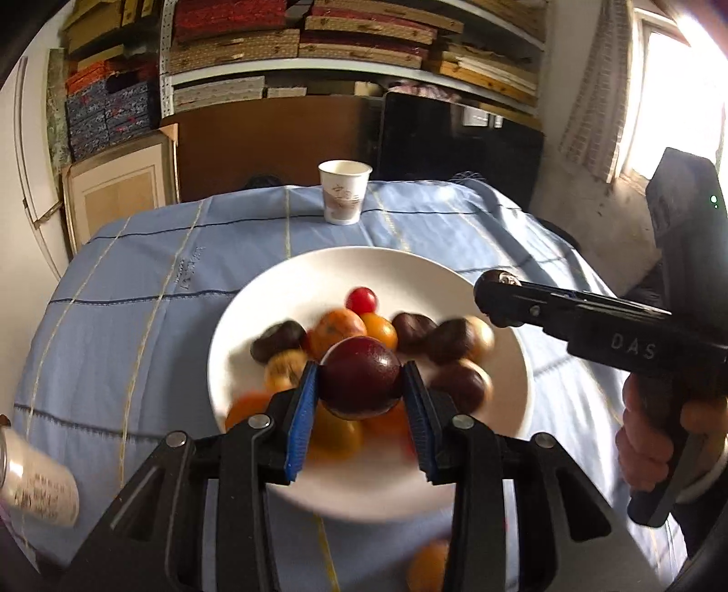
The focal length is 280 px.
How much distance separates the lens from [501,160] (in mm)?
1172

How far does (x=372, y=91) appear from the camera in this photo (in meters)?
1.020

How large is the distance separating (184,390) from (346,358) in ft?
0.554

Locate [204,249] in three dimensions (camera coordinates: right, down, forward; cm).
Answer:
(-21.1, -6.9, 33.3)

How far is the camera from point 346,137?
3.445 ft

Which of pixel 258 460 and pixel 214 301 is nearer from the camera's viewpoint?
pixel 258 460

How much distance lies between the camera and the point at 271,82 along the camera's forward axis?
881 mm

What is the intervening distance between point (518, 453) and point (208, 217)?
1.556 feet

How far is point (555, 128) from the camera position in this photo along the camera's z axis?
1060 mm

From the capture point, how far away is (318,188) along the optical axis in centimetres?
48.8

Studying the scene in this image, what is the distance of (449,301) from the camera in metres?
0.278

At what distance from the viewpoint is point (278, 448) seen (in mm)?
67

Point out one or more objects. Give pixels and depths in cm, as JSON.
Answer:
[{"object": "white bowl", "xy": [291, 282], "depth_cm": 26.5}, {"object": "dark plum", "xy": [361, 384], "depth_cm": 10.7}]

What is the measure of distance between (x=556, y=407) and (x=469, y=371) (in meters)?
0.150

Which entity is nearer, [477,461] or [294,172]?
[477,461]

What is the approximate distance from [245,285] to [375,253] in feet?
0.482

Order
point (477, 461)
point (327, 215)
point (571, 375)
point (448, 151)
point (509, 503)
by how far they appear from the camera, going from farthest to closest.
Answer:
1. point (448, 151)
2. point (327, 215)
3. point (571, 375)
4. point (509, 503)
5. point (477, 461)

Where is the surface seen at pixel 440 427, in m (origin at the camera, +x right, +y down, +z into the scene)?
(0.024, 0.037, 0.074)
